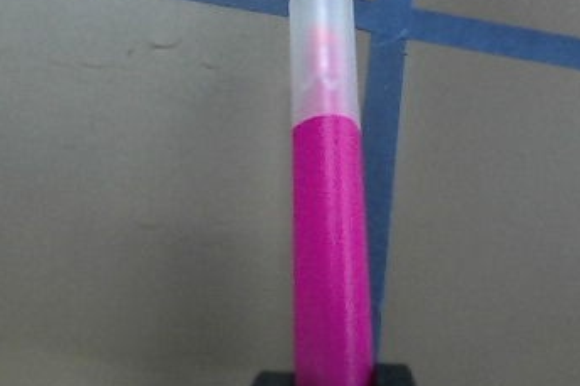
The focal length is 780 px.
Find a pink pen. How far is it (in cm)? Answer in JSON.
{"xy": [332, 322], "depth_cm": 14.6}
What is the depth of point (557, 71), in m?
0.22
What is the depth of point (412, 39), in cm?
21.7
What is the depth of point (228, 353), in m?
0.18
